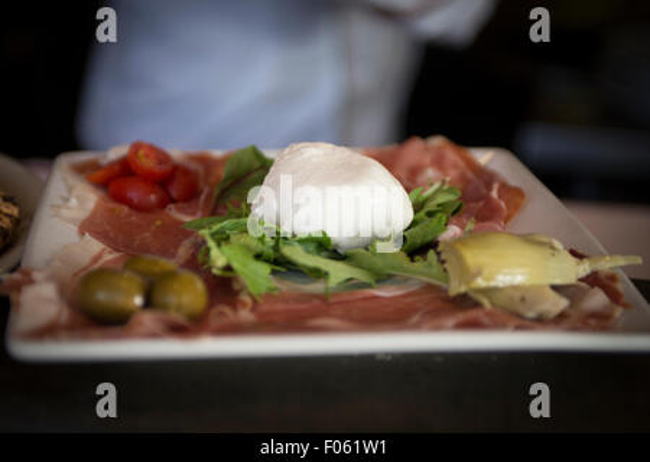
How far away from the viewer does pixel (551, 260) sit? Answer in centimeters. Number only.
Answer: 43.6
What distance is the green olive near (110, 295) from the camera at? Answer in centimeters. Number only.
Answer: 40.9
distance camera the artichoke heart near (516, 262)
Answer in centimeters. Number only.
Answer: 43.0
